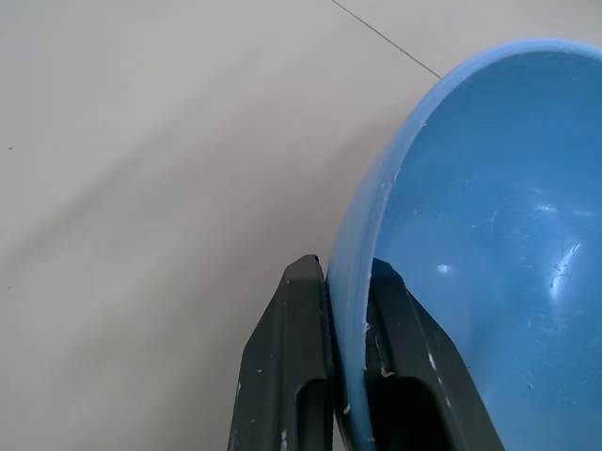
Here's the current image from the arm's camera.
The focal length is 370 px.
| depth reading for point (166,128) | 6 inches |
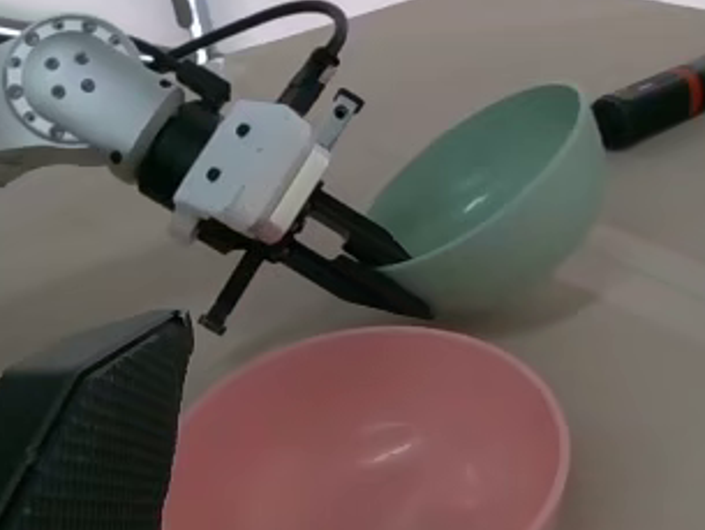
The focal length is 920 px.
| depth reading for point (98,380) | 3 inches |
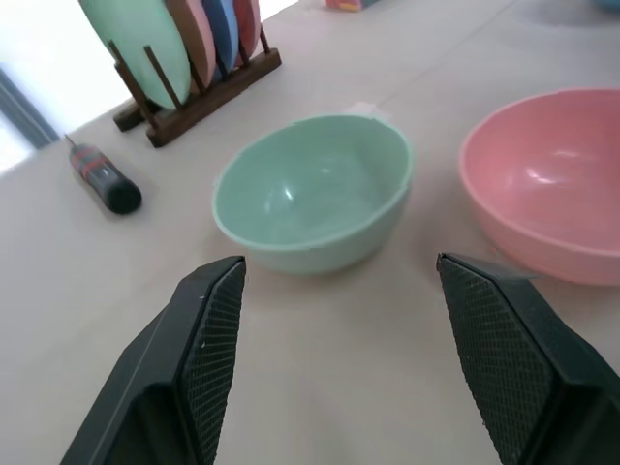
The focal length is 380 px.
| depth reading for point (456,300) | 4 inches |
